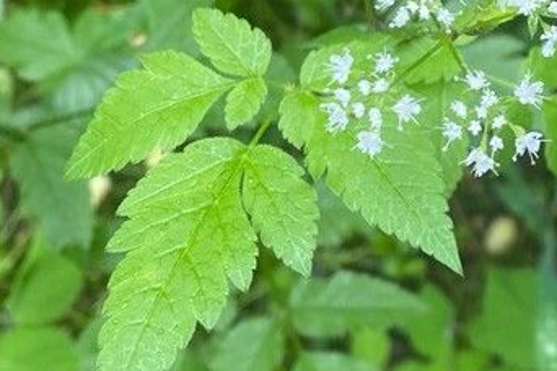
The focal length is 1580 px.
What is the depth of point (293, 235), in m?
0.245
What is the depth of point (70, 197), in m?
0.355
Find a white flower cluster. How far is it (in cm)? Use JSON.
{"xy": [365, 101], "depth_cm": 25.6}
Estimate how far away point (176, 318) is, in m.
0.241
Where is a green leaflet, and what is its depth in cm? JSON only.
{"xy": [170, 269], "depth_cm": 24.3}
